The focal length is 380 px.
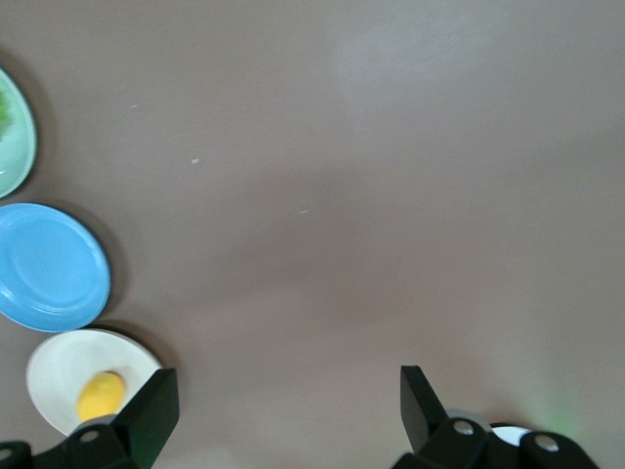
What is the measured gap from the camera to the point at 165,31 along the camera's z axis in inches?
17.94

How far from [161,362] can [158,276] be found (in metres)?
0.15

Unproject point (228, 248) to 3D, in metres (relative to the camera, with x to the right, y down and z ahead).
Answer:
(-0.124, 0.018, 0.540)

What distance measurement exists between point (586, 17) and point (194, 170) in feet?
1.66

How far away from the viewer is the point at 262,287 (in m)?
0.56

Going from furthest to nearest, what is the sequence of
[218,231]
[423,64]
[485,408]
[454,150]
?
1. [485,408]
2. [218,231]
3. [454,150]
4. [423,64]

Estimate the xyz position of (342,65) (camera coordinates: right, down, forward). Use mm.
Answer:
(33, -207, 458)

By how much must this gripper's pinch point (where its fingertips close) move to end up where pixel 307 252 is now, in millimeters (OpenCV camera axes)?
(0, -36, 372)

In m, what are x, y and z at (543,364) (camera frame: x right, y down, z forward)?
(0.351, 0.198, 0.575)

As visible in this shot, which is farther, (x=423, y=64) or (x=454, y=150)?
(x=454, y=150)

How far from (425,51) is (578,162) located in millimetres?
244

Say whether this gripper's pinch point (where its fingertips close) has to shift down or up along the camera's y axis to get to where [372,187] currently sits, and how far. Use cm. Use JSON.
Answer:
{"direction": "up", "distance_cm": 12.5}

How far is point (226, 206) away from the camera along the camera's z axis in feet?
1.71

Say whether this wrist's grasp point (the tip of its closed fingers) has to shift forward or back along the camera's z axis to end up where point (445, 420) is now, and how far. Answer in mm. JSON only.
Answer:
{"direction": "back", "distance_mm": 53}

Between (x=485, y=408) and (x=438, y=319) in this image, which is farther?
(x=485, y=408)

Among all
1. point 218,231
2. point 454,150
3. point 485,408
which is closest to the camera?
point 454,150

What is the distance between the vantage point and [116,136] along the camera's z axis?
497mm

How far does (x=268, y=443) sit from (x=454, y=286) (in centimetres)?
40.9

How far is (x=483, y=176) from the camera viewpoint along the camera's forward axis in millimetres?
491

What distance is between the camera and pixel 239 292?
1.840 feet

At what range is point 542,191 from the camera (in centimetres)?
49.3

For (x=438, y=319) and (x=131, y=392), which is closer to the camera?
(x=438, y=319)

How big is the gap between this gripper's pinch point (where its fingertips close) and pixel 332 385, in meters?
0.47

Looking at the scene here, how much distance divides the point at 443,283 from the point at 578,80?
0.989 feet

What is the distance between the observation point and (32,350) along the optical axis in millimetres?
604

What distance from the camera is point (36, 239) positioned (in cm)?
53.5

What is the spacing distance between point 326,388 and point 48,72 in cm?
58.9
